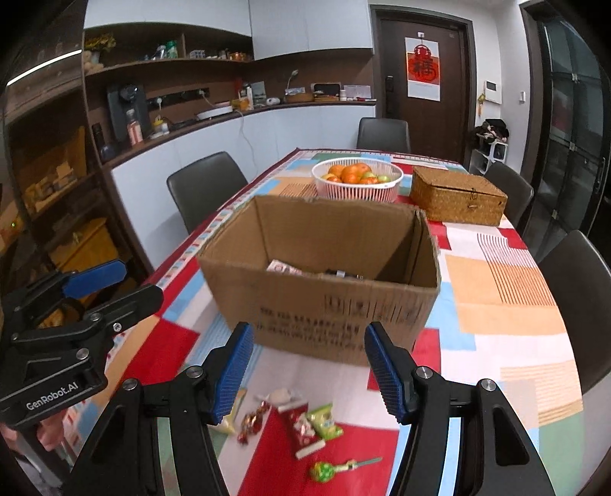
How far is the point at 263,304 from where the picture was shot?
23.1 centimetres

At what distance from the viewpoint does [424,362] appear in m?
0.264

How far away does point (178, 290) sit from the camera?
1.321 ft

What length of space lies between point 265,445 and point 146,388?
0.209m

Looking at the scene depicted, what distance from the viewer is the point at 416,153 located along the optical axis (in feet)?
6.893

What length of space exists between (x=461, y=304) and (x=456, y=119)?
2.395 m

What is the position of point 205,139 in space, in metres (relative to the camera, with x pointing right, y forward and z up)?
(-0.600, 1.129, 0.713)

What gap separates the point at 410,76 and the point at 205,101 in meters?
1.895

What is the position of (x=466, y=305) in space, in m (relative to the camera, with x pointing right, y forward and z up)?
(0.260, 0.322, -0.071)

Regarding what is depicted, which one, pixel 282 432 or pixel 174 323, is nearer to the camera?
pixel 282 432

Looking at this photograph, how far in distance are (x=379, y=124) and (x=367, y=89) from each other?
0.566 m

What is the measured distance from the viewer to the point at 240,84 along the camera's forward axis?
1798 mm

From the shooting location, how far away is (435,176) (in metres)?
0.517

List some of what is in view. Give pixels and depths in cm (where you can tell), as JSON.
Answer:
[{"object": "green packet", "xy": [325, 422], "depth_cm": 20.6}, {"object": "woven lidded box", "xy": [458, 198], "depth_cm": 47.3}, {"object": "red wrapped candy", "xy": [251, 422], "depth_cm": 21.0}, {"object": "red packet", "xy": [300, 429], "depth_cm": 20.0}, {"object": "open cardboard box", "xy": [325, 301], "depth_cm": 19.9}, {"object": "green lollipop", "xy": [325, 471]}]

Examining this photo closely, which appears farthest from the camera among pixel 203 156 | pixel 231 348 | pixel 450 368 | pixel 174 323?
pixel 203 156

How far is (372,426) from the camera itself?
0.211 m

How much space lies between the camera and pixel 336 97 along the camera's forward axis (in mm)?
1703

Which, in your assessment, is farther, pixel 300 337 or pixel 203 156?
pixel 203 156
